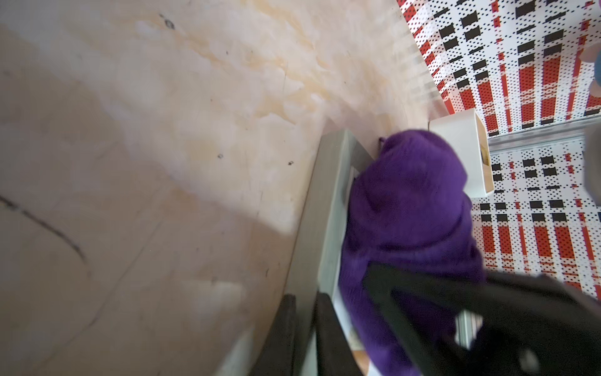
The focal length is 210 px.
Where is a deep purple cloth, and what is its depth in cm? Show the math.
Position in the image: (410, 205)
Opposite edges: (341, 266), (474, 241)
Span in the image = sqrt((474 - 341)^2 + (266 - 241)^2) = 135 px
Actual span ≈ 6.3 cm
Distance = focal length * actual span / span in the image = 210 * 6.3 / 135 = 9.8 cm
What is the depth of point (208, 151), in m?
0.087
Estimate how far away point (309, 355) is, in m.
0.084
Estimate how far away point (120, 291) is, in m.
0.063
